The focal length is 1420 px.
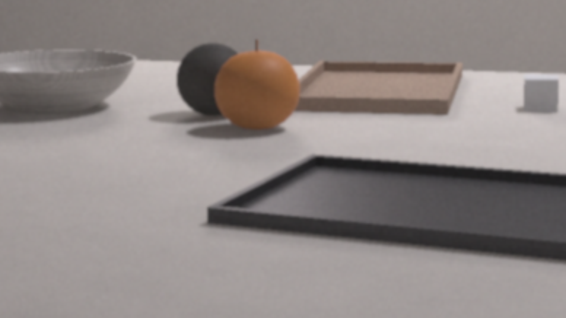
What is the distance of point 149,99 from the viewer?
138.9 cm

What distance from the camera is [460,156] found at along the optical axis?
1109 mm

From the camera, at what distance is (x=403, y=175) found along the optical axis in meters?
1.028

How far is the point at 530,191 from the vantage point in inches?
38.45

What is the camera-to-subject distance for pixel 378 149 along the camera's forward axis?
113.9 cm

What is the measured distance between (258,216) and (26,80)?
44.9cm

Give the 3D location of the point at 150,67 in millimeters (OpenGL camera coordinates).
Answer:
(-151, 104, -1614)

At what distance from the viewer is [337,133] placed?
120.8 centimetres

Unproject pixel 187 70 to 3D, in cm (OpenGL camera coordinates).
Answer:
(-8.6, 7.9, -126.7)

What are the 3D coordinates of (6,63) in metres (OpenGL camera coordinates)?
(-0.274, 0.095, -1.394)

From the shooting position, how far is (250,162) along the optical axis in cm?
109.1

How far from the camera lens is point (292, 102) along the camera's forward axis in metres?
1.208

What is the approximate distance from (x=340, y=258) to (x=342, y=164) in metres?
0.238

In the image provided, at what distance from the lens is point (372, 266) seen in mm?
808
